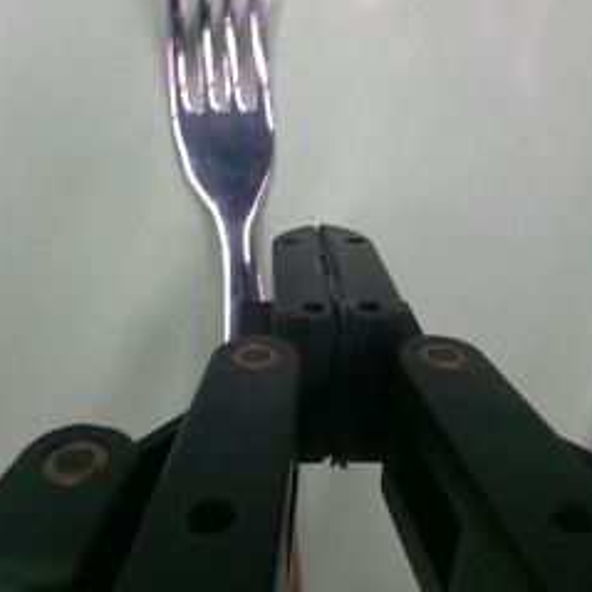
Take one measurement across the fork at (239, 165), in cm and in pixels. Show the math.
Physical size ≈ 2.1 cm
Edge pixels: (185, 169), (271, 163)
Size in pixels = sqrt((271 - 185)^2 + (169 - 163)^2) = 86 px
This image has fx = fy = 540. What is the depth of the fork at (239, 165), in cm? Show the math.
Distance from the camera = focal length * physical size / size in pixels = 540 * 2.1 / 86 = 13.2 cm
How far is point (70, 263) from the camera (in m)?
0.124
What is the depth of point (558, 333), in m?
0.149
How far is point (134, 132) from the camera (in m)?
0.128
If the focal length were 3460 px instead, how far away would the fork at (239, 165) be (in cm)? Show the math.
Distance from the camera = focal length * physical size / size in pixels = 3460 * 2.1 / 86 = 84.5 cm
